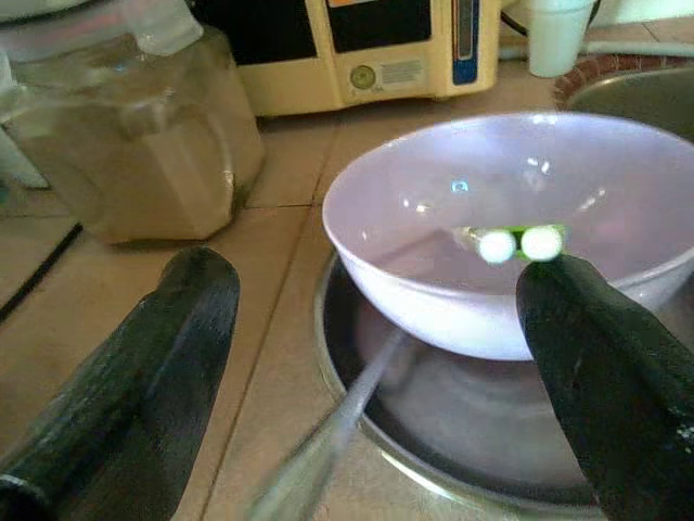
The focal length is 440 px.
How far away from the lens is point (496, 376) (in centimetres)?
19.7

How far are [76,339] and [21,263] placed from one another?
11.4 centimetres

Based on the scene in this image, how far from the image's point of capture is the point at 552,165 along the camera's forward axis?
0.210m

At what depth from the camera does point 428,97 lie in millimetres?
348

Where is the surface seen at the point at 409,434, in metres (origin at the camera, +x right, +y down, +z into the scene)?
(0.024, 0.072, 0.180)

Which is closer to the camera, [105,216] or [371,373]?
[371,373]

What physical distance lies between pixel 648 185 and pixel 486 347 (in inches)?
4.10

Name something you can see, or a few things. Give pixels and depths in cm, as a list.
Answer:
- lilac bowl (497, 304): 12.7 cm

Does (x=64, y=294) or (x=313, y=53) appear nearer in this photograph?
(x=64, y=294)

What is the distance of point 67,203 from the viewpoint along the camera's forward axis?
0.926 ft

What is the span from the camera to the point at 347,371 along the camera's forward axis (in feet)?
0.597

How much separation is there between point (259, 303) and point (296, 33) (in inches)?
8.04

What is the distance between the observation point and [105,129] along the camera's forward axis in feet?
0.777

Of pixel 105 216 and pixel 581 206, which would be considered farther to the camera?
pixel 105 216

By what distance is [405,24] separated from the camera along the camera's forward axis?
307 millimetres

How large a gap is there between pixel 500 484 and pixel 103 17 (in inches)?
10.75

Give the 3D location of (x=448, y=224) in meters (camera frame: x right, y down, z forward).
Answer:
(0.049, -0.018, 0.221)

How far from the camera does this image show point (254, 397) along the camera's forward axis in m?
0.213
